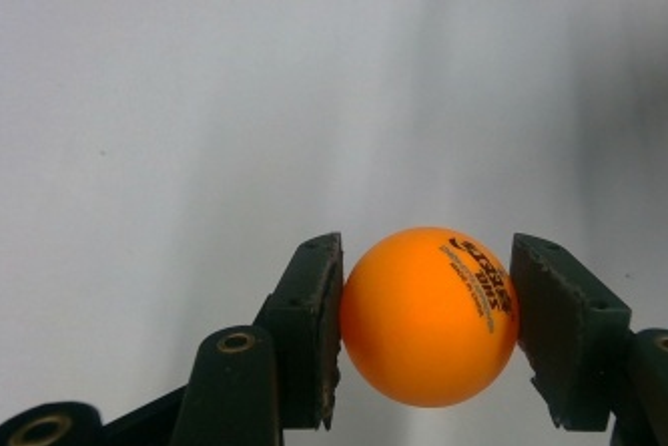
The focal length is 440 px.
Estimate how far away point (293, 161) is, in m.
0.221
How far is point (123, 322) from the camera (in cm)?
20.0
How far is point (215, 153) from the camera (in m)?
0.227
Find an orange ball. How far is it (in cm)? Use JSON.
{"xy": [428, 318], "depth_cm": 7.3}
